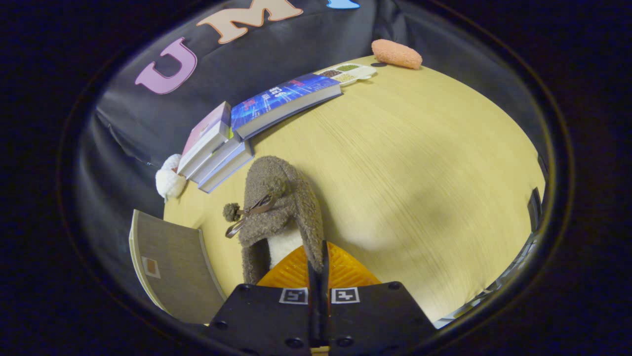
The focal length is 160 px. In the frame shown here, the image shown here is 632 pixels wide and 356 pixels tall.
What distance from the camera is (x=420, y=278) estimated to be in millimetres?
136

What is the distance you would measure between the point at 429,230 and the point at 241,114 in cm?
46.1

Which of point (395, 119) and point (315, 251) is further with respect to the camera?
point (395, 119)

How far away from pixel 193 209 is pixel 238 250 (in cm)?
23.5

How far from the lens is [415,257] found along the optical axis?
0.153 meters

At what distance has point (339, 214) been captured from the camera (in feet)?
0.710

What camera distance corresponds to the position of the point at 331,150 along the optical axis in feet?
0.907

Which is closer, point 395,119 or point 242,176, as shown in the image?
point 395,119

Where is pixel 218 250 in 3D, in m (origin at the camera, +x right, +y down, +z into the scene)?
(-0.212, 0.158, 0.261)

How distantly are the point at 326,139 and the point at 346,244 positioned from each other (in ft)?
0.690

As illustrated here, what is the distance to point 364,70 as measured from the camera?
366 mm

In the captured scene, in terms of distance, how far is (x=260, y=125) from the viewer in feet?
1.068

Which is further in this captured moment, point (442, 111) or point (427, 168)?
point (442, 111)

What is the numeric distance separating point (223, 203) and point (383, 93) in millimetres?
476

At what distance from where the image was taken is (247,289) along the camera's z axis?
63 millimetres

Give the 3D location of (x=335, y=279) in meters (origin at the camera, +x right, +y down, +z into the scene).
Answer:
(0.010, 0.069, 0.086)

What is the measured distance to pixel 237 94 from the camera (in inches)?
21.53

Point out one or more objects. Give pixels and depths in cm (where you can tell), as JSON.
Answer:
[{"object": "grey storage box", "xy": [173, 262]}, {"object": "wooden table", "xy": [419, 163], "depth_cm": 20.9}]
